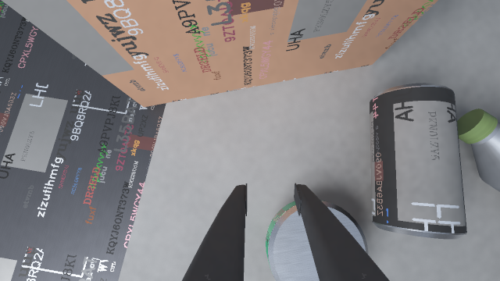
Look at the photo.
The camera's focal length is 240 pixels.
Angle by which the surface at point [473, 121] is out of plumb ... 0 deg
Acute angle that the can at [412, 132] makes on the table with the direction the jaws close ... 86 deg
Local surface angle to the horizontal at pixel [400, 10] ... 90 deg
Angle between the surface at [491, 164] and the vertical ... 4 deg
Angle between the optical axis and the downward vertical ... 11 deg
